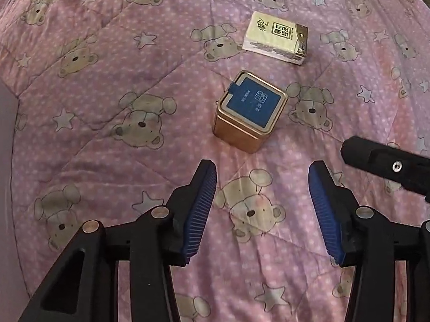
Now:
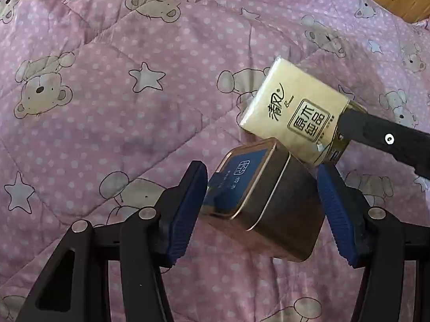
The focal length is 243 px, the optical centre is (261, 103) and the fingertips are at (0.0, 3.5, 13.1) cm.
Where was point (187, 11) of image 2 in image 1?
out of view
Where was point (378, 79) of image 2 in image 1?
[320, 23]
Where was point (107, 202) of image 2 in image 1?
[124, 110]
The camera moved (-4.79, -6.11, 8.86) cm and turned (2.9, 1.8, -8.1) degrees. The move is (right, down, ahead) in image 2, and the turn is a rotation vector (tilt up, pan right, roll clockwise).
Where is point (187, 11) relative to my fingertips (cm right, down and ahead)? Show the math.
Match in image 1: out of view, so can't triangulate
Estimated depth ≈ 20.0 cm
Right of the camera ≈ -6.6 cm
Down from the camera ≈ -8.3 cm
Offset = (right, down, depth) - fingertips = (-6.6, -8.3, 20.0) - (0.0, 3.5, 13.1) = (-6.6, -11.8, 6.9) cm
If I closed now, would that point be between the fingertips? no
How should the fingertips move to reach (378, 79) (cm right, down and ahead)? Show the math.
Match in image 1: (320, 23)
Lens distortion: too large to triangulate
Estimated depth ≈ 26.6 cm
Right of the camera ≈ 14.0 cm
Down from the camera ≈ -2.8 cm
Offset = (right, down, depth) - fingertips = (14.0, -2.8, 26.6) - (0.0, 3.5, 13.1) = (14.0, -6.3, 13.5) cm
If I closed now, would that point be between the fingertips? no
